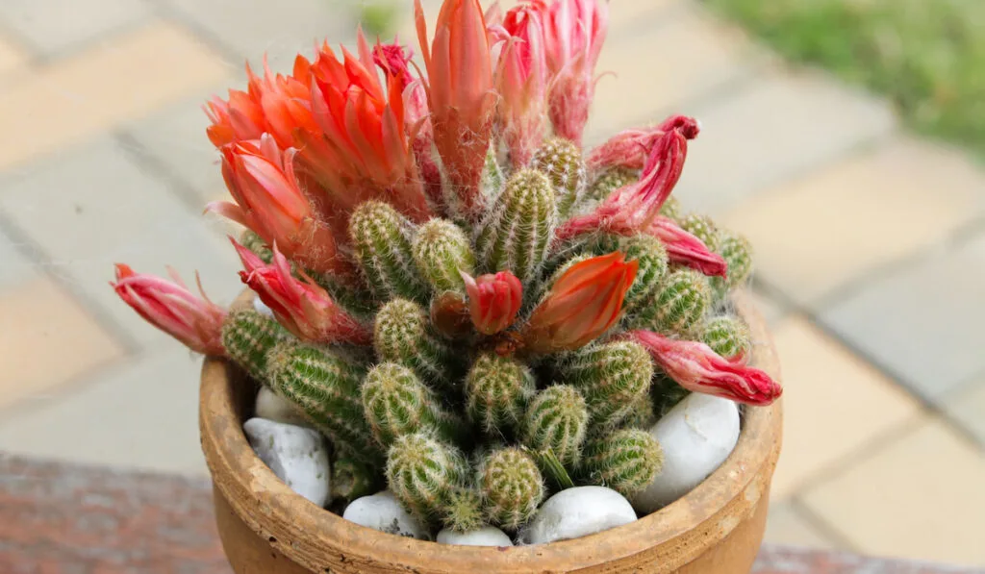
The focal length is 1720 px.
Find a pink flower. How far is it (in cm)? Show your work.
Location: (709, 370)
Opposite edges: (626, 335), (776, 398)
Size in pixels = √((776 − 626)² + (398 − 335)²) = 163 px
Actual size ≈ 4.0 cm
Distance from the camera = focal length × actual size ÷ size in pixels = 1720 × 4.0 ÷ 163 = 42.2 cm
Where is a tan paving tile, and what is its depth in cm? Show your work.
Location: (827, 402)
Opposite edges: (825, 468), (829, 338)
Size in pixels = √((829 − 825)² + (468 − 338)²) = 130 px
Actual size ≈ 6.5 cm
Distance from the camera = focal length × actual size ÷ size in pixels = 1720 × 6.5 ÷ 130 = 86.0 cm
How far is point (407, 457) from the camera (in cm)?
40.9
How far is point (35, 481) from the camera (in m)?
0.584
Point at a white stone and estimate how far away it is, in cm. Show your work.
Location: (690, 447)
Opposite edges: (644, 514), (723, 399)
Size in pixels = √((723 − 644)² + (514 − 399)²) = 140 px
Actual size ≈ 3.6 cm
Distance from the camera = focal length × actual size ÷ size in pixels = 1720 × 3.6 ÷ 140 = 44.2 cm
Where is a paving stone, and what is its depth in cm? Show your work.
Location: (774, 137)
Opposite edges: (673, 192), (880, 101)
Size in pixels = √((880 − 673)² + (192 − 101)²) = 226 px
Actual size ≈ 13.7 cm
Distance from the camera = focal length × actual size ÷ size in pixels = 1720 × 13.7 ÷ 226 = 104.3 cm
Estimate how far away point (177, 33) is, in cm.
105.8
